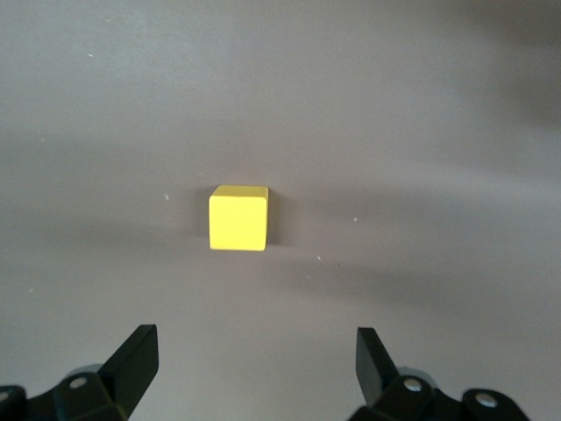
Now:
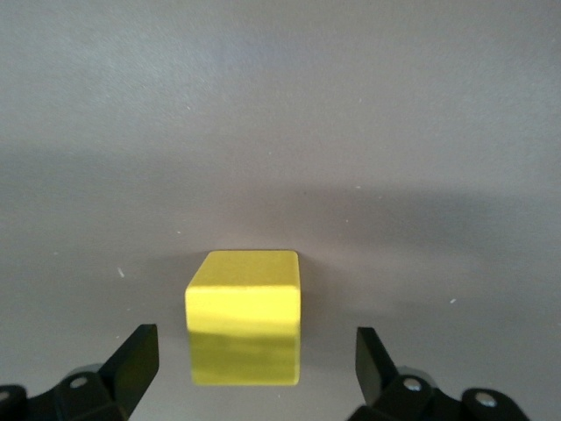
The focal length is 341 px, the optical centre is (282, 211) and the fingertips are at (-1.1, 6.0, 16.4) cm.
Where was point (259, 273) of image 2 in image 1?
[247, 193]
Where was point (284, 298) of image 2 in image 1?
[259, 204]
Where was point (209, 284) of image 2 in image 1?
[221, 195]
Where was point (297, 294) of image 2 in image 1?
[265, 202]
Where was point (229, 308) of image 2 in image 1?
[230, 208]
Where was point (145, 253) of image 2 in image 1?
[181, 185]
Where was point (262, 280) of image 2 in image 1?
[248, 194]
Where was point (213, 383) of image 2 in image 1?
[221, 247]
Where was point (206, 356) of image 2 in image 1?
[218, 232]
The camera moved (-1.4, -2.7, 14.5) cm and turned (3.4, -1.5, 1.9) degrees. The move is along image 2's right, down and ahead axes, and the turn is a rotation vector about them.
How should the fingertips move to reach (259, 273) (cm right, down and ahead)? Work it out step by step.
Match in image 1: (247, 193)
Lens distortion: small
Corrected for the turn = (247, 193) rotated by (-3.4, 1.5, -1.9) degrees = (256, 214)
Shift in y = 214 - 273 = -59 px
Pixels from centre = 214 - 211 = 3 px
Depth = (focal length * move down - pixels from centre * move ahead) / shift = (341 * (-2.7) - 3 * 14.5) / (-59) = (-920.7 - 43.5) / (-59) = -964.2 / (-59) = 16.3 cm
Right of the camera = (x - centre x) * depth / focal length = (259 - 282) * 16.3 / 341 = -1.1 cm
Down from the camera = (y - centre y) * depth / focal length = (273 - 211) * 16.3 / 341 = 3.0 cm
Offset = (right, down, depth) - fingertips = (-1.1, 3.0, 16.3) - (-1.1, 6.0, 16.4) = (0.0, -3.0, -0.1) cm
Is that point where the fingertips would close? no
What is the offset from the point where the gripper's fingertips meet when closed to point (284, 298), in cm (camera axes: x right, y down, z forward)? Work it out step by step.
Match in image 1: (259, 204)
Lens distortion: small
Corrected for the turn = (259, 204) rotated by (-3.4, 1.5, -1.9) degrees = (268, 225)
Shift in y = 225 - 298 = -73 px
Pixels from centre = 225 - 211 = 14 px
Depth = (focal length * move down - pixels from centre * move ahead) / shift = (341 * (-2.7) - 14 * 14.5) / (-73) = (-920.7 - 203) / (-73) = -1123.7 / (-73) = 15.4 cm
Right of the camera = (x - centre x) * depth / focal length = (284 - 282) * 15.4 / 341 = 0.1 cm
Down from the camera = (y - centre y) * depth / focal length = (298 - 211) * 15.4 / 341 = 3.9 cm
Offset = (right, down, depth) - fingertips = (0.1, 3.9, 15.4) - (-1.1, 6.0, 16.4) = (1.2, -2.1, -1.0) cm
Is that point where the fingertips would close? no
